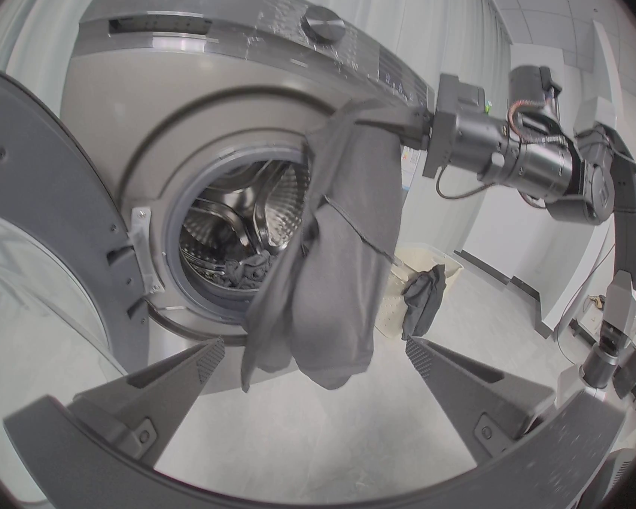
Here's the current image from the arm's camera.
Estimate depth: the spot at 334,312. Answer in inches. Maybe 7.9 inches.
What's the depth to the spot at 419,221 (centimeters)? It's roughly 131.7 centimeters from the lens.
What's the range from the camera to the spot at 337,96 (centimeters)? About 22.1 centimeters from the camera.
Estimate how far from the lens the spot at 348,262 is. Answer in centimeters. It's roughly 19.7 centimeters from the lens.
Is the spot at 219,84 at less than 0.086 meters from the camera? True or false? False
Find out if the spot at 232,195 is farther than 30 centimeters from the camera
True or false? True
